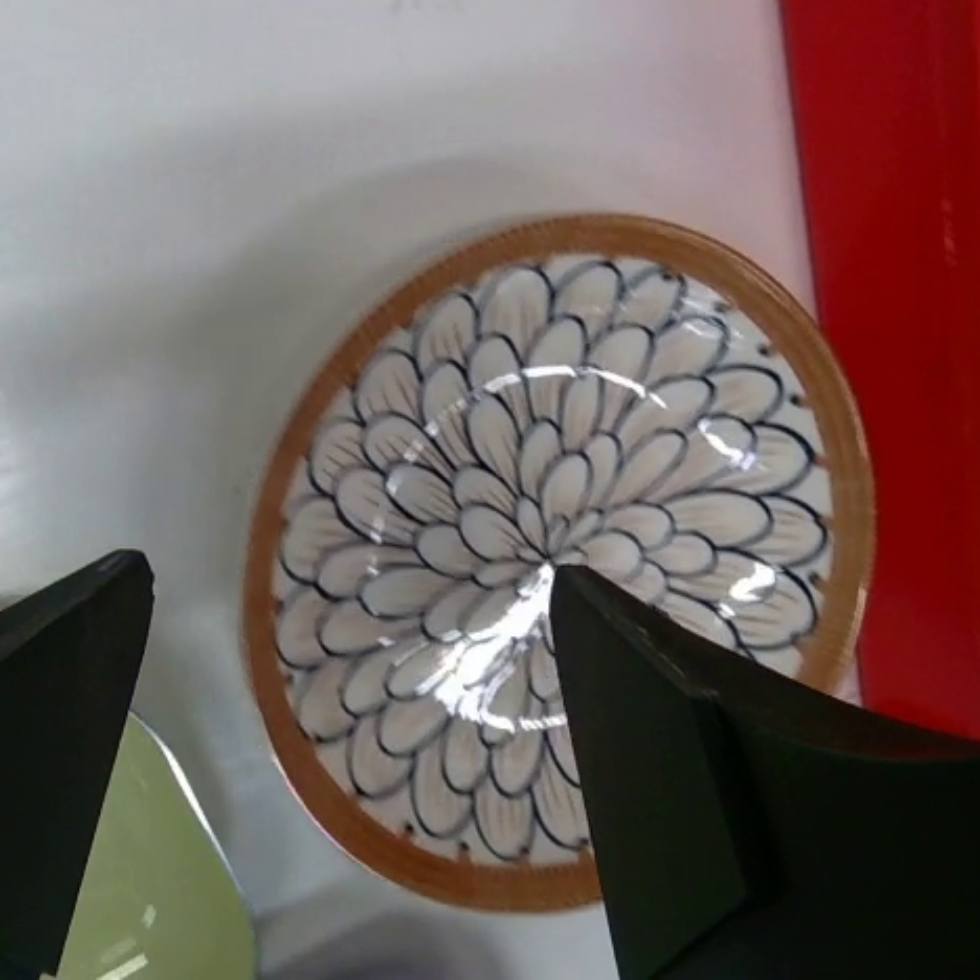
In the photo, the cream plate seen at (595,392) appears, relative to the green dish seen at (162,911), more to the right.
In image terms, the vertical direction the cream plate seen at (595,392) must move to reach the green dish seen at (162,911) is down.
